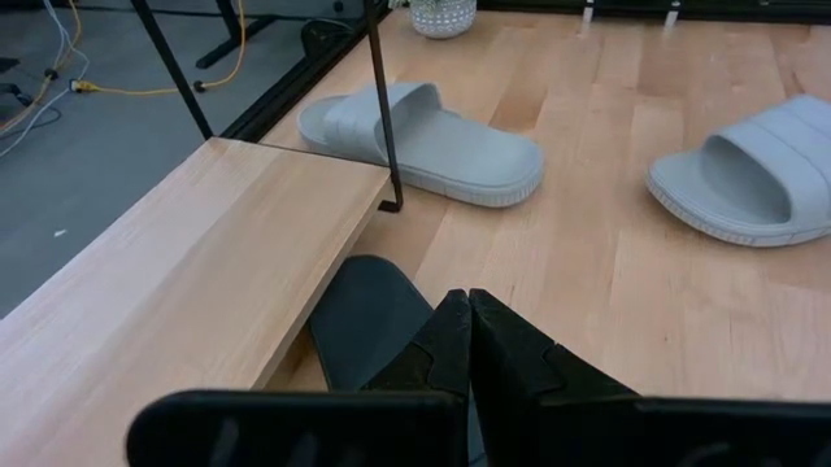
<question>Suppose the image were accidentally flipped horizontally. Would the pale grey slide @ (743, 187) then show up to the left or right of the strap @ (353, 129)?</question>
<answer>left</answer>
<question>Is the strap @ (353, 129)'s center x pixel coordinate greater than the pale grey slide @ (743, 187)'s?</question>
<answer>no</answer>
